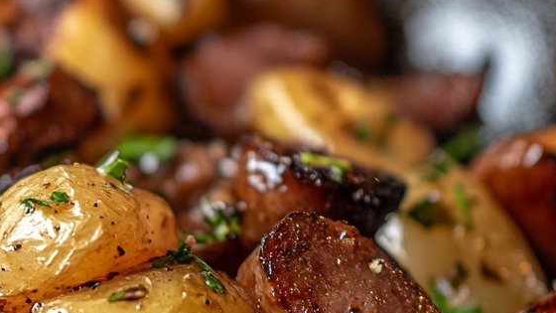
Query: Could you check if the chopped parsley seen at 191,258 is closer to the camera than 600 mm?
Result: yes
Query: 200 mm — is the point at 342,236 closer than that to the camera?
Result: no
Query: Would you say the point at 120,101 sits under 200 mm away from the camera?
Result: no
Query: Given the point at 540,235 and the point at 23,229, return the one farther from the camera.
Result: The point at 540,235 is the more distant one.
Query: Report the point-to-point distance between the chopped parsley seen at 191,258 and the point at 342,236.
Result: The distance is about 22 mm.
